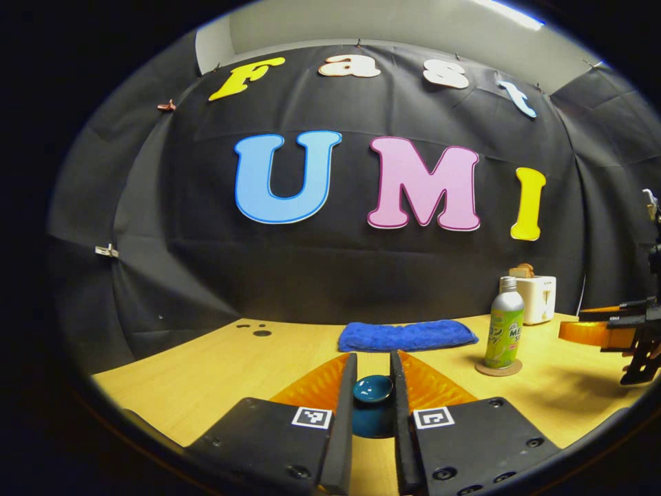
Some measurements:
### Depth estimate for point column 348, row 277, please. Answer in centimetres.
64.8 centimetres

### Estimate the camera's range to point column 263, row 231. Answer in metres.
0.645 metres

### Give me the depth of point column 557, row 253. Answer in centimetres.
50.6 centimetres

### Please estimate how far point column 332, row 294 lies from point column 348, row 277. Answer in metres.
0.079 metres

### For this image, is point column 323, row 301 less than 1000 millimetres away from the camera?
Yes

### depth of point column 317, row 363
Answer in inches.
16.2 inches

